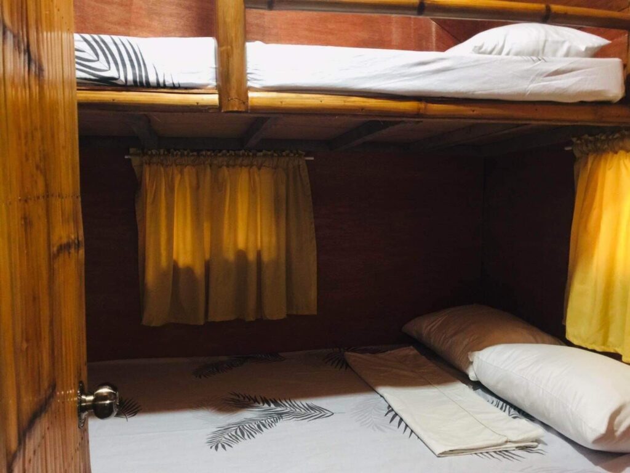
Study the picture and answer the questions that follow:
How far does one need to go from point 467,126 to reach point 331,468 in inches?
60.1

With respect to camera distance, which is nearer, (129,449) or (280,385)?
(129,449)

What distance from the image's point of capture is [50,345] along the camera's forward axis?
0.65 meters

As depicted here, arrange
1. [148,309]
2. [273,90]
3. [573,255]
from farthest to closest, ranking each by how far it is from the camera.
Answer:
[148,309] > [573,255] > [273,90]

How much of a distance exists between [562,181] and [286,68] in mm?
1608

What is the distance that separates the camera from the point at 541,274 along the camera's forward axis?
2525 mm

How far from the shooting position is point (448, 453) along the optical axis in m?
1.61

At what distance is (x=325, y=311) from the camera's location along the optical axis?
2.80 meters

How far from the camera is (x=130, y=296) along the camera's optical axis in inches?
100

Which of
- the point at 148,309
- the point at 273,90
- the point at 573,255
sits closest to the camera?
the point at 273,90

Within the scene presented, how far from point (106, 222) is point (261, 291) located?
86cm

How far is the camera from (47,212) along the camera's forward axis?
0.65 meters

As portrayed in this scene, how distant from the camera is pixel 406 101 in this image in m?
1.52

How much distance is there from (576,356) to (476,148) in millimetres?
1403

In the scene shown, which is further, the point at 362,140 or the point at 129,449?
the point at 362,140

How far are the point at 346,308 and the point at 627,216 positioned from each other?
149 centimetres

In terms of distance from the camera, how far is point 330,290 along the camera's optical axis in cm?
280

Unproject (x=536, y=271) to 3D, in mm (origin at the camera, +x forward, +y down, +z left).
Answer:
(2561, 185, -1157)

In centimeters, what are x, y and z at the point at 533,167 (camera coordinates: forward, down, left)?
(257, -36, -114)

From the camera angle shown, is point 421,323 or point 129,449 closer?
point 129,449

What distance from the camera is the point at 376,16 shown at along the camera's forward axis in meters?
2.61

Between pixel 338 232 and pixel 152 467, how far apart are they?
5.18 ft

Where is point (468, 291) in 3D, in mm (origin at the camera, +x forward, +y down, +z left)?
(2990, 336, -938)
